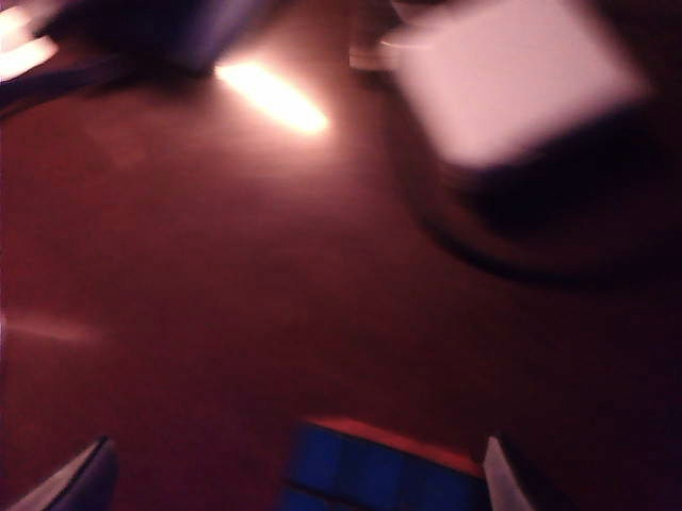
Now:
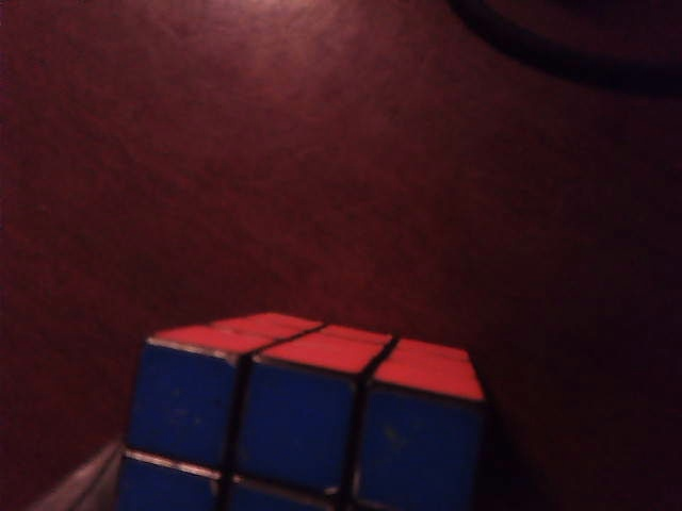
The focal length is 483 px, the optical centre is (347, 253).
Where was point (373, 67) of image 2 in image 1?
[388, 265]
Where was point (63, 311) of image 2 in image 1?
[187, 423]
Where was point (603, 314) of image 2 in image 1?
[540, 419]
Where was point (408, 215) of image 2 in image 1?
[413, 355]
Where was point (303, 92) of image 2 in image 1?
[346, 279]
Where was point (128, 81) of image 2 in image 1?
[237, 272]
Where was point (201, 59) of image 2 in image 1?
[284, 259]
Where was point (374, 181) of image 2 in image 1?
[391, 334]
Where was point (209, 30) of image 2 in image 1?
[288, 243]
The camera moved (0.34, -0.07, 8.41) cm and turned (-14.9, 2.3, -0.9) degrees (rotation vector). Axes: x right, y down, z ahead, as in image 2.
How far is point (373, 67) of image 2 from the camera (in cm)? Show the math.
Match in image 1: (388, 265)
Lens distortion: small
Without the rotation = (388, 265) rotated by (14.9, -2.3, 0.9) degrees = (370, 138)
Shift in y = 138 − 67 = 71 px
Pixels from centre = 138 − 253 = -115 px
Depth = (focal length × move down − pixels from centre × move ahead) ÷ shift = (483 × (-0.07) − (-115) × 8.41) ÷ 71 = (-33.81 − (-967.15)) ÷ 71 = 933.34 ÷ 71 = 13.1 cm
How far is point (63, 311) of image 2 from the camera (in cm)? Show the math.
Match in image 1: (187, 423)
Lens distortion: small
Without the rotation = (187, 423) rotated by (14.9, -2.3, 0.9) degrees = (173, 290)
Shift in x = 173 − 63 = 110 px
Pixels from centre = 173 − 347 = -174 px
Depth = (focal length × move right − pixels from centre × move ahead) ÷ shift = (483 × 0.34 − (-174) × 8.41) ÷ 110 = (164.22 − (-1463.34)) ÷ 110 = 1627.56 ÷ 110 = 14.8 cm
